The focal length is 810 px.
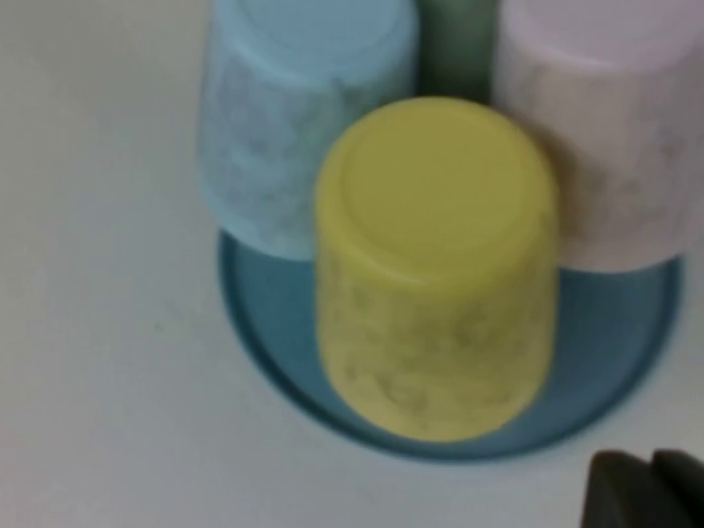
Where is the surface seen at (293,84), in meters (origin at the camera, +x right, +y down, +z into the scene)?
(-0.016, -0.048, 0.219)

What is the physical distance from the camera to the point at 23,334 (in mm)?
345

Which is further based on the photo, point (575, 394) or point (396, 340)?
point (575, 394)

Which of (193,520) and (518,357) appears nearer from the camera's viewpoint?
(518,357)

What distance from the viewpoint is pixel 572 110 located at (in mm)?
227

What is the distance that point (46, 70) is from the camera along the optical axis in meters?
0.409

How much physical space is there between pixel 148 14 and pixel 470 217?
291mm

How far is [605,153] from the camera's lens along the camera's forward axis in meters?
0.235

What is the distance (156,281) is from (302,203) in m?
0.125

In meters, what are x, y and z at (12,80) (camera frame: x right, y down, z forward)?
(-0.170, -0.092, 0.407)

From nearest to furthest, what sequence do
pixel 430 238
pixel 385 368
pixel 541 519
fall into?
1. pixel 430 238
2. pixel 385 368
3. pixel 541 519

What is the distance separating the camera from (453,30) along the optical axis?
25.3 cm

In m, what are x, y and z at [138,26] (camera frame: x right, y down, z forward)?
(-0.111, -0.123, 0.424)

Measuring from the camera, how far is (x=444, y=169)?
206 millimetres

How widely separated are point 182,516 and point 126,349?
75 mm

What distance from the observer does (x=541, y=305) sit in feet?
0.718

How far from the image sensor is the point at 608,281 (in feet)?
1.113

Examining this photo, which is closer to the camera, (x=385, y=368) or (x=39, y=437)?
(x=385, y=368)

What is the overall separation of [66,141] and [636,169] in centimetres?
26.8

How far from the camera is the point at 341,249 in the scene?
199 mm

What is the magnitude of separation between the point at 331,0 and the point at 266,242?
8.5 cm

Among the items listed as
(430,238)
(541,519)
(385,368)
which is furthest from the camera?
(541,519)

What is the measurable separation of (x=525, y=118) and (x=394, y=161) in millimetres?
50
